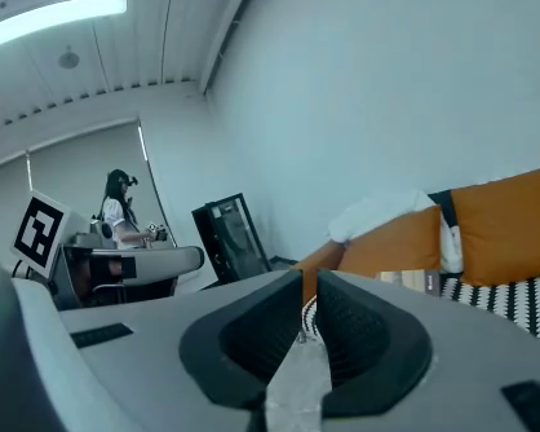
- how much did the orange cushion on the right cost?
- can't tell from the photo
- how much behind pixel column 280, row 106 is pixel column 140, row 120
- 80 centimeters
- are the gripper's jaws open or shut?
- open
- Which is farther away in this picture, pixel column 208, row 69 or pixel column 399, row 184?
- pixel column 208, row 69
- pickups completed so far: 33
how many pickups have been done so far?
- 33 pickups have been completed so far.
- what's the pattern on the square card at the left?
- black and white blocky marker
- quick q: the point located at column 416, row 282 under 79 centimeters from the cam? Return a boolean.
- true
